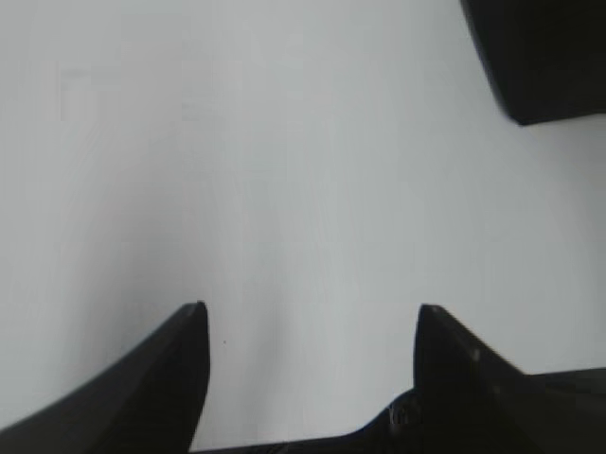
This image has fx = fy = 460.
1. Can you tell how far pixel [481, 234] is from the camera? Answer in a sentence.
From where the picture was taken, pixel [481, 234] is about 33.9 cm away.
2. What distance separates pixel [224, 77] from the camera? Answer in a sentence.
The photo places pixel [224, 77] at a depth of 36.2 cm.
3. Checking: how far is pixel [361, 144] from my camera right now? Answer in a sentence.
The distance between the lens and pixel [361, 144] is 35.3 cm.
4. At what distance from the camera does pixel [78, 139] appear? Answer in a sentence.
The photo places pixel [78, 139] at a depth of 34.0 cm.
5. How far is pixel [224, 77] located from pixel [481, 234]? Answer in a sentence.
Pixel [481, 234] lies at a distance from pixel [224, 77] of about 22.7 cm.
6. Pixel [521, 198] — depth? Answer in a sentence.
Seen from the camera, pixel [521, 198] lies at a depth of 34.8 cm.
